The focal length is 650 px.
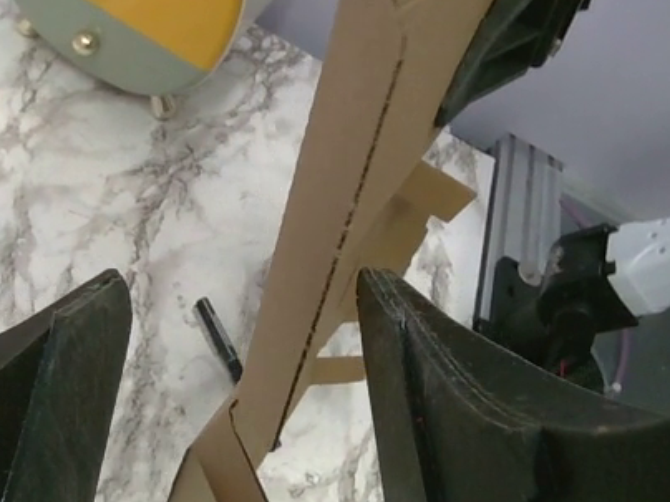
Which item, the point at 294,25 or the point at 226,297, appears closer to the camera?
the point at 226,297

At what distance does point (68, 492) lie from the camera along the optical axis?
103 mm

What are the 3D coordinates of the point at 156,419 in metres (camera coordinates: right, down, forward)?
(-0.130, 0.122, 0.470)

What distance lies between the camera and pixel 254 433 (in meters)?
0.184

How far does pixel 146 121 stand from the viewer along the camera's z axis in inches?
23.85

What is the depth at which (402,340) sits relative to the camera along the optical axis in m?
0.107

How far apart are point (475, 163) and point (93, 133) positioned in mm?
452

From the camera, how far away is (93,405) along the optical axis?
117 mm

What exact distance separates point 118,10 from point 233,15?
10.5cm

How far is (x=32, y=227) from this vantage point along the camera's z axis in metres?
0.499

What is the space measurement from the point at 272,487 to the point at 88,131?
344 millimetres

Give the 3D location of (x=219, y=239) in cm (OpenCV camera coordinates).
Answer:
(-10.3, -1.1, 57.6)

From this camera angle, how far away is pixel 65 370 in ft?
0.326

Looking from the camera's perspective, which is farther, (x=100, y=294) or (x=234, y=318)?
(x=234, y=318)

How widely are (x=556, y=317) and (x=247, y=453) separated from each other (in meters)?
0.438

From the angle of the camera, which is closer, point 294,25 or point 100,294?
point 100,294

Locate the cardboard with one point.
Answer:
(352,178)

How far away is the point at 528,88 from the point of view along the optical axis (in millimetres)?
795
